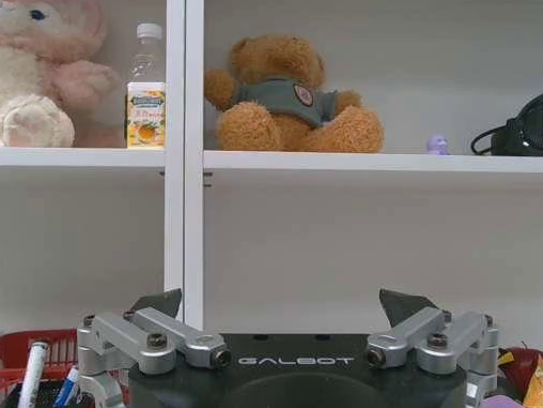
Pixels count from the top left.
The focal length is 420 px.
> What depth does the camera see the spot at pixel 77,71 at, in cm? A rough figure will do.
53 cm
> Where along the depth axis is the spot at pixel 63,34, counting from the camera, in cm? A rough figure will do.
54 cm
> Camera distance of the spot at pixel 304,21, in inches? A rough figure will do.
27 in
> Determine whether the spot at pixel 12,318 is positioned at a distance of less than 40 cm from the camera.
no
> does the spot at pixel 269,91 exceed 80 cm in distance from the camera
no
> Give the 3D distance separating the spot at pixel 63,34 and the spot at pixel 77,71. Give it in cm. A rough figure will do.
6 cm
